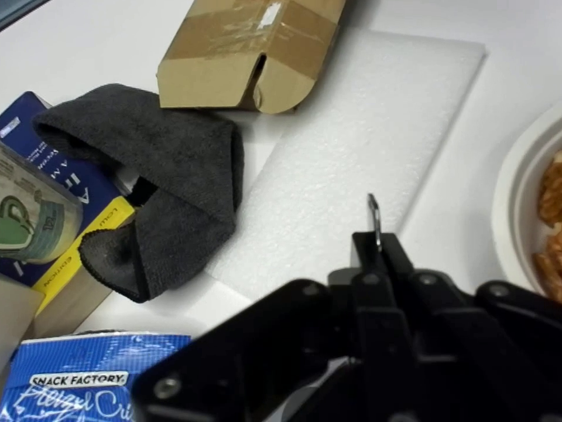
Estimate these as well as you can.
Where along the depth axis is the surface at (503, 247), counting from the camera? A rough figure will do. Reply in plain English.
In camera coordinates, the surface at (503, 247) has a depth of 19 cm.
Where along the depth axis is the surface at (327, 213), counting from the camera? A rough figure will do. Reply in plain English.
In camera coordinates, the surface at (327, 213) has a depth of 29 cm.
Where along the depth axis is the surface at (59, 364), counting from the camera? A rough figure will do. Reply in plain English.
In camera coordinates, the surface at (59, 364) has a depth of 28 cm.
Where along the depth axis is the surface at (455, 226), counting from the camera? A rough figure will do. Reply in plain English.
In camera coordinates, the surface at (455, 226) has a depth of 26 cm.
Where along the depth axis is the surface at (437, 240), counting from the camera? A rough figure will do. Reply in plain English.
In camera coordinates, the surface at (437, 240) has a depth of 26 cm.
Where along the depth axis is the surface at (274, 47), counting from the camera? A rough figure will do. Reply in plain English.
In camera coordinates, the surface at (274, 47) has a depth of 31 cm.
